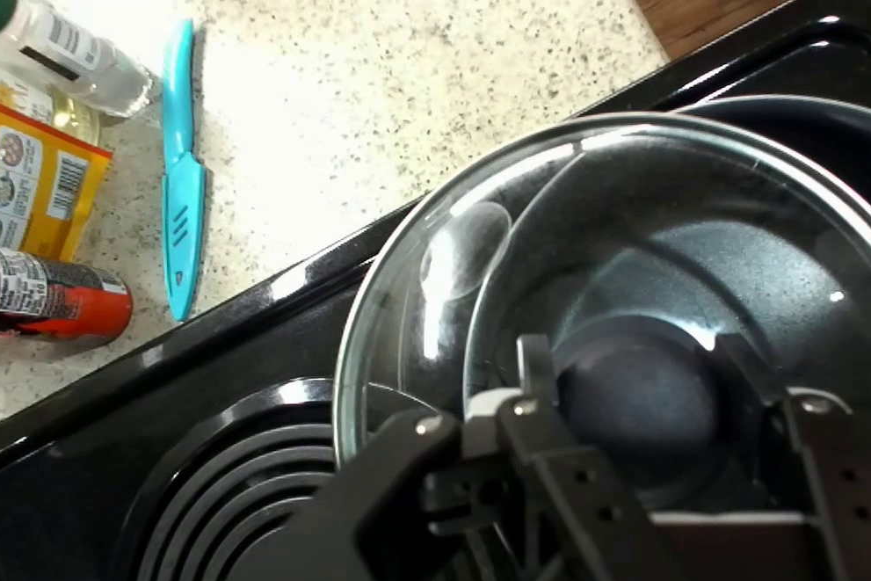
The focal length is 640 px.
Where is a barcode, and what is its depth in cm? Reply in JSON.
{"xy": [71, 165], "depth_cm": 40.8}
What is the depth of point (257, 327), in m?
0.346
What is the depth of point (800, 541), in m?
0.093
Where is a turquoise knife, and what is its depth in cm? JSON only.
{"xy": [185, 174], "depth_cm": 40.9}
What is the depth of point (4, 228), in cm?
37.3
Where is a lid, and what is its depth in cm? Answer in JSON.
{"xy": [642, 227], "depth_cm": 19.9}
